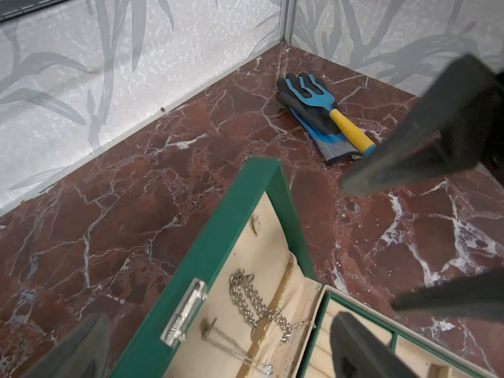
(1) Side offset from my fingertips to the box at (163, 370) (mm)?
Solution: 26 mm left
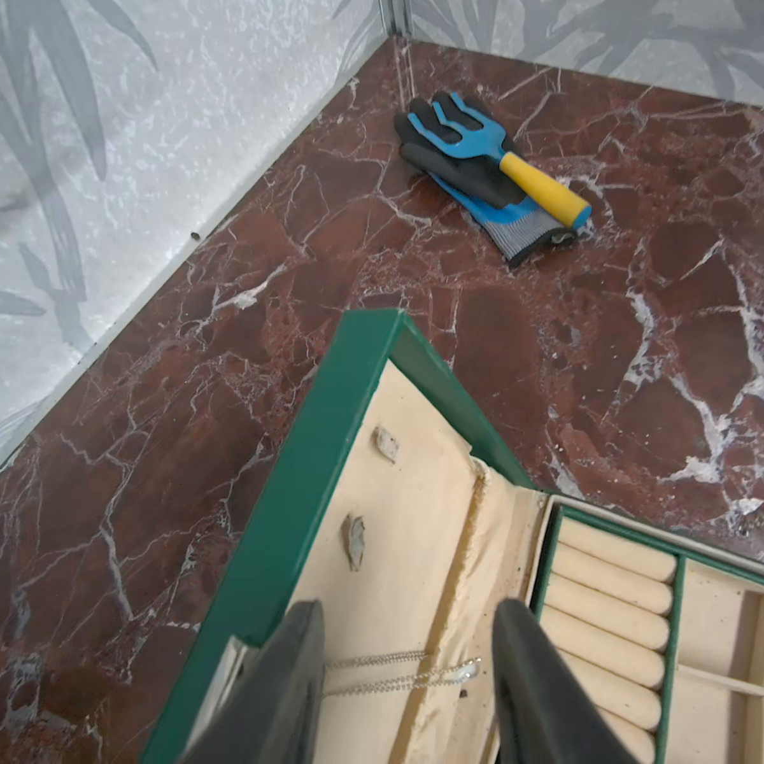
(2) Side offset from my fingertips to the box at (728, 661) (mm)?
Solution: 171 mm right
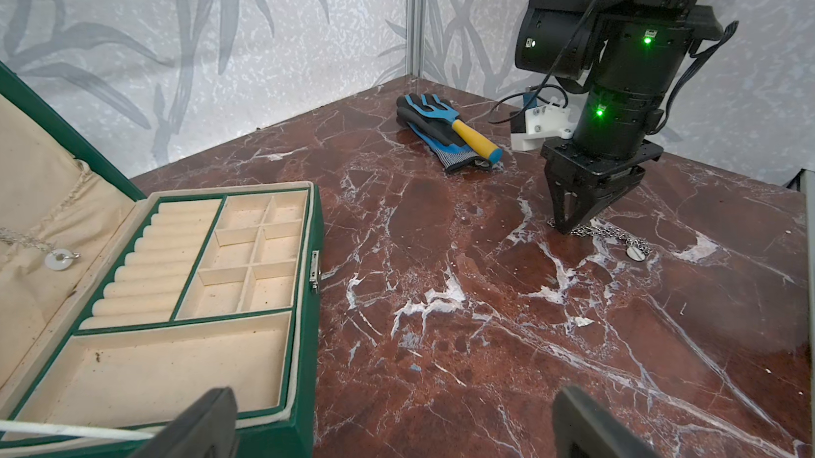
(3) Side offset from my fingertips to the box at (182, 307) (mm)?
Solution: 152 mm left
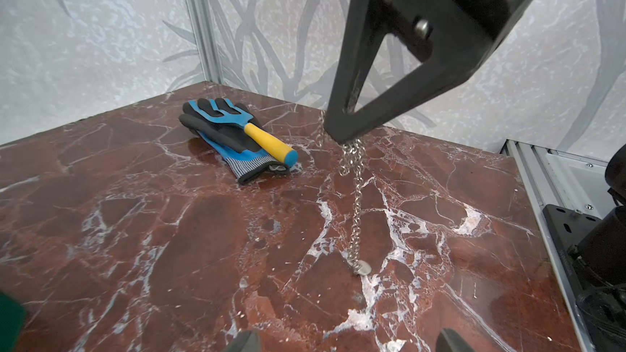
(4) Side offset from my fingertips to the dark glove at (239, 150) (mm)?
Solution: 156 mm left
